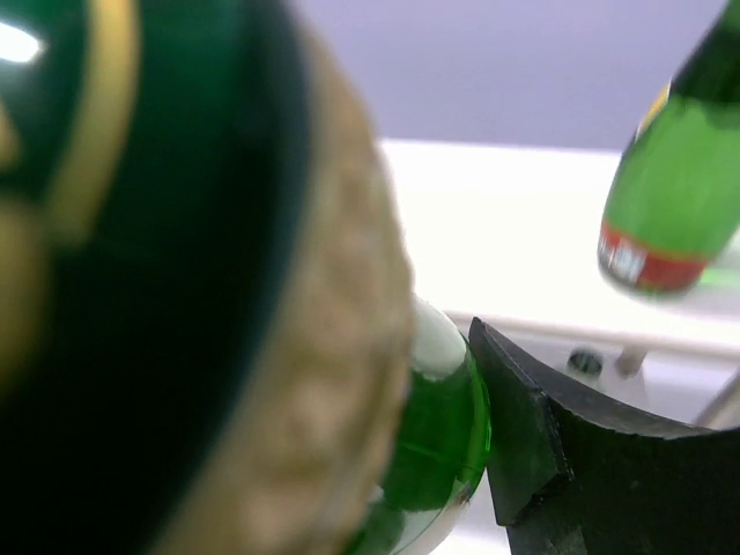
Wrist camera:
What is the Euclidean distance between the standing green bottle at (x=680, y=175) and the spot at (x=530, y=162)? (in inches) 6.4
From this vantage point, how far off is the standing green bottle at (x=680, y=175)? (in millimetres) 238
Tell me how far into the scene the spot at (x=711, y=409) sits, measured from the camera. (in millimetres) 328
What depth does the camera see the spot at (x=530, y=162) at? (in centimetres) 39.1
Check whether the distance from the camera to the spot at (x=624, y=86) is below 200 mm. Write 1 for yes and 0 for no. 0
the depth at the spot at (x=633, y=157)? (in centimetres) 26.0
